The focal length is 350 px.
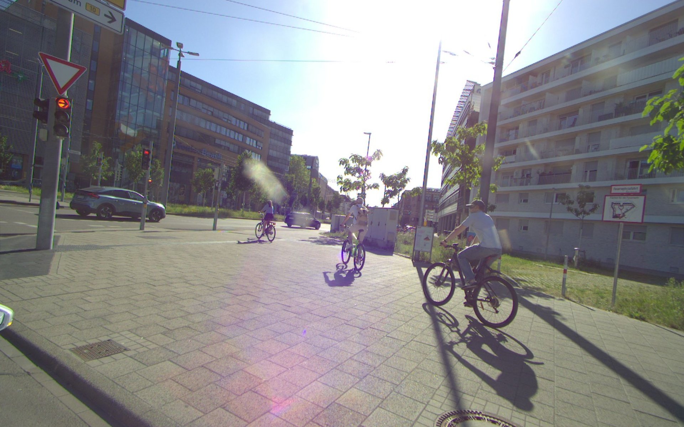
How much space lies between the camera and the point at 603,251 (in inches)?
1283

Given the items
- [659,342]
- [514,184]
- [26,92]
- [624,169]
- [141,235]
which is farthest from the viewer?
[26,92]

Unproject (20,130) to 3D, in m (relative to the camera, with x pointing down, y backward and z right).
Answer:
(-12.26, -48.03, -44.12)

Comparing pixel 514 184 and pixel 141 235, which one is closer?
pixel 141 235

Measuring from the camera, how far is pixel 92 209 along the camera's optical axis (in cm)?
1592

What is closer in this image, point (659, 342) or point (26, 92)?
point (659, 342)

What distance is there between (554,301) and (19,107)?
64.7 metres

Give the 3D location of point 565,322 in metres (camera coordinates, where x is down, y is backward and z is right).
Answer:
(1.60, -5.86, 3.71)

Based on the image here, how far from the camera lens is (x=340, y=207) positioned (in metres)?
69.4

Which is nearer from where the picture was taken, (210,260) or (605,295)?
(210,260)

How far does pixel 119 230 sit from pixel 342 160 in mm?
14184

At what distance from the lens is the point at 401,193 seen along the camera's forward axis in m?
32.6

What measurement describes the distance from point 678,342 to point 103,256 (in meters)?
10.6

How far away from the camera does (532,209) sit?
39744 mm

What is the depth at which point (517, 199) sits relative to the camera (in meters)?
41.9

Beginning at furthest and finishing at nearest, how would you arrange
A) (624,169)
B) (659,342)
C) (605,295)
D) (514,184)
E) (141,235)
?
(514,184), (624,169), (141,235), (605,295), (659,342)

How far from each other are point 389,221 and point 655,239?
2659 cm

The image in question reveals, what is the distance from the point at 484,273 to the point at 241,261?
573 cm

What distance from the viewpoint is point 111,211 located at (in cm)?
1671

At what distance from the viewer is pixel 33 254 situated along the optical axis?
710 centimetres

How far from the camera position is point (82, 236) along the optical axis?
34.8ft

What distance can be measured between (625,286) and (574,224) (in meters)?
26.5

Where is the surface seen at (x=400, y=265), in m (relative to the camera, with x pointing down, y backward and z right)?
(1.30, -11.17, 1.81)
